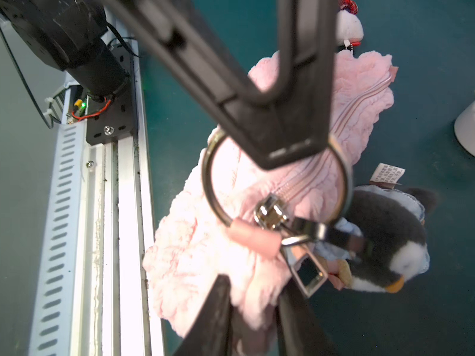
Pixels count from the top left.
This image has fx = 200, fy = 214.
| gripper line to the silver zipper slider seen at (x=270, y=212), vertical (wrist cam) (cm; positive means up) | 3.2 |
| required lateral move for the penguin plush seen at (x=388, y=234) | right |
| the penguin plush seen at (x=388, y=234) forward offset from the jaw tips along the tool axis (cm) | 4.9 |
| the silver zipper slider seen at (x=270, y=212) offset from the fingertips along pointing direction (cm) | 1.0 |
| the silver zipper slider seen at (x=270, y=212) left/right from fingers (cm; use signs: + is right) | 0.5 |
